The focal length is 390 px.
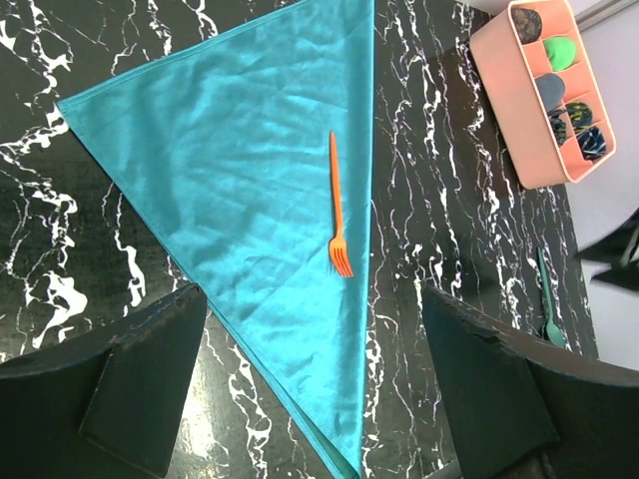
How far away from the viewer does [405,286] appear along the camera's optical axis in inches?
20.08

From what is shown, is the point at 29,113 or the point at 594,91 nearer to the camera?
the point at 29,113

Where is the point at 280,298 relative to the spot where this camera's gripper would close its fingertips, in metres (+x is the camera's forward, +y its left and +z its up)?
(0.260, 0.041, -0.039)

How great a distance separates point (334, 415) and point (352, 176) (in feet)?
0.918

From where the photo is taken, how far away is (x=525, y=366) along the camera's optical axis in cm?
7.8

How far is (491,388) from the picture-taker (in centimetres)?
9.2

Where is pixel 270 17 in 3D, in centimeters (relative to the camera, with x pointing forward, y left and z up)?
(45.1, 5.9, 26.4)

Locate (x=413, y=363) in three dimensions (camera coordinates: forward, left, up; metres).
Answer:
(0.500, -0.120, -0.155)

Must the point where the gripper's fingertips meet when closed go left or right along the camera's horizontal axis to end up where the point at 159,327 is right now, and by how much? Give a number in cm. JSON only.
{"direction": "left", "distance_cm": 4.1}

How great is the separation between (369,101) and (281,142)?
15.4 cm

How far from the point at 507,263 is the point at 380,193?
0.284 metres

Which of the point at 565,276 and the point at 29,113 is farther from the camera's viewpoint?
the point at 565,276

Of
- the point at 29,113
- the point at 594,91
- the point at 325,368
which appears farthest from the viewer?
the point at 594,91

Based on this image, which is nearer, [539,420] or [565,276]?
[539,420]

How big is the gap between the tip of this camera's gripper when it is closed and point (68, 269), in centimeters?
26.0

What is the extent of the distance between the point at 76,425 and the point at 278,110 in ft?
1.359

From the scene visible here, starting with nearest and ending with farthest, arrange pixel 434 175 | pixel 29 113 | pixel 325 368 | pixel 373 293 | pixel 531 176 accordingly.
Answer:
pixel 29 113
pixel 325 368
pixel 373 293
pixel 434 175
pixel 531 176

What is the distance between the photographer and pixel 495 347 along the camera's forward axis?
90mm

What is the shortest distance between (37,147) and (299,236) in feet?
0.816

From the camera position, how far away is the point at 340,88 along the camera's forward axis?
0.494 meters

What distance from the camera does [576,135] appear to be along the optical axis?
715 millimetres

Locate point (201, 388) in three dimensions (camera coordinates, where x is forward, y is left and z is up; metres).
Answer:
(0.356, 0.110, -0.134)

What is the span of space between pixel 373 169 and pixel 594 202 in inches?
21.90

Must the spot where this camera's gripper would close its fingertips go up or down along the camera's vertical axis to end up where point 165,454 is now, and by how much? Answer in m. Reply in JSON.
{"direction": "down", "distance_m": 0.041}

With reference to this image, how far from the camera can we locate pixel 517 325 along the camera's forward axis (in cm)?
63.3

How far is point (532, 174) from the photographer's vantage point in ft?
2.170

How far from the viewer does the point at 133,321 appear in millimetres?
100
